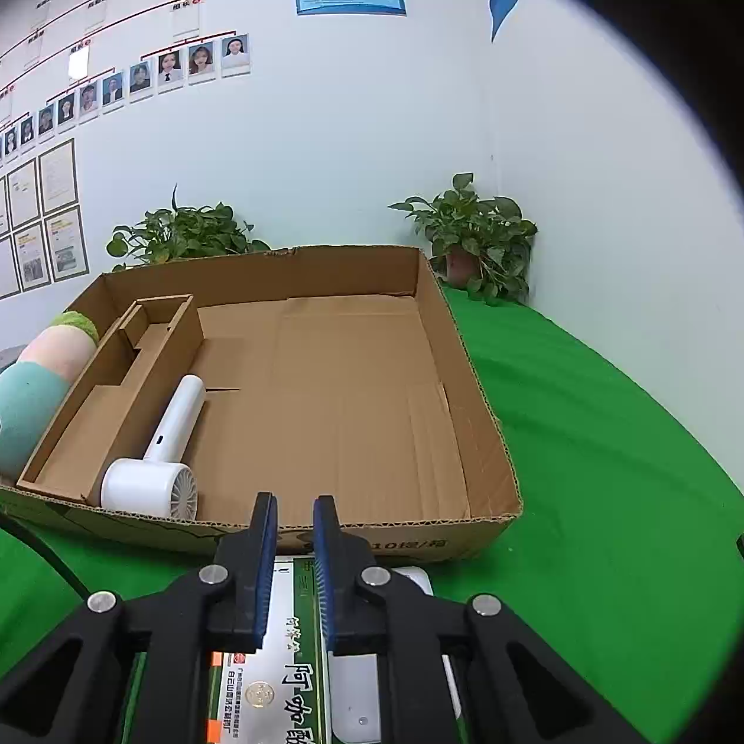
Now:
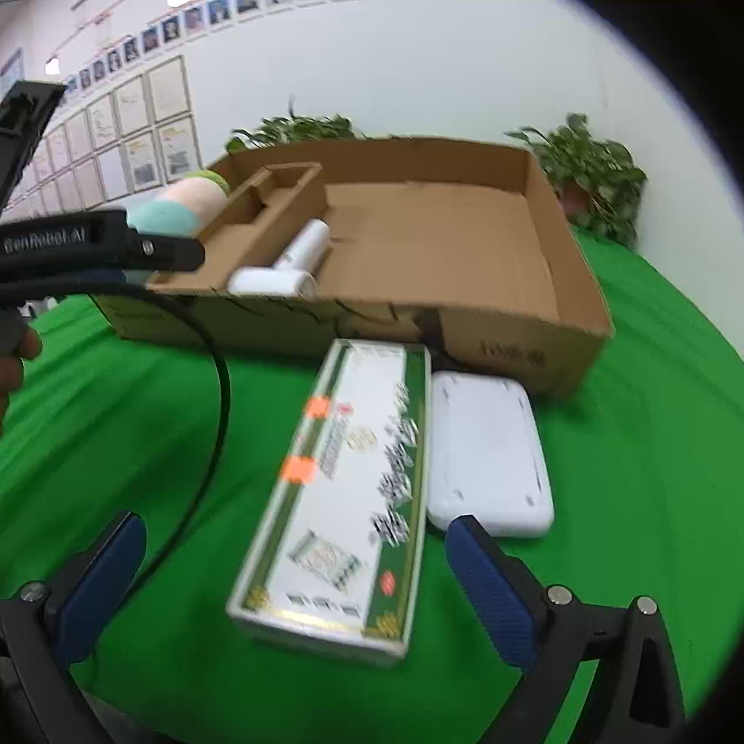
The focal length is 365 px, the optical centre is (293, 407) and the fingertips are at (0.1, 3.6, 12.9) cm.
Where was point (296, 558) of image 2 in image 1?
out of view
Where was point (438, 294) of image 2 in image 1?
[323, 467]
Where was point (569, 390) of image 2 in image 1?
[477, 551]
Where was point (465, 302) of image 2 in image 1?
[355, 477]
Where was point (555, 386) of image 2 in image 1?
[460, 553]
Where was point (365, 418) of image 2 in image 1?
[260, 671]
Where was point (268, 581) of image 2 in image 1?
out of view
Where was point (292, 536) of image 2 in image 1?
out of view
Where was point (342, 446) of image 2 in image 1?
[242, 702]
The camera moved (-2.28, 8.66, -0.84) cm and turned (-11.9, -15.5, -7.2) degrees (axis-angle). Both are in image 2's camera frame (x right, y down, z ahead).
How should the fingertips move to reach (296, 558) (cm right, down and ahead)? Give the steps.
In image 1: out of view, so can't triangulate
Estimated depth ≈ 12.3 cm
Right of the camera ≈ 0.1 cm
Down from the camera ≈ 5.4 cm
Offset = (right, down, depth) - fingertips = (0.1, 5.4, 12.3) - (0.1, 3.6, 12.9) = (0.0, 1.8, -0.6) cm
Between the fingers? maybe
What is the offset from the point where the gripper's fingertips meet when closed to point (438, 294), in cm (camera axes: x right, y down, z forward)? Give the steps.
In image 1: (323, 467)
Lens distortion: too large to triangulate
Estimated depth ≈ 28.5 cm
Right of the camera ≈ 12.5 cm
Down from the camera ≈ -9.7 cm
Offset = (right, down, depth) - fingertips = (12.5, -9.7, 28.5) - (0.1, 3.6, 12.9) = (12.4, -13.3, 15.6) cm
Between the fingers? no
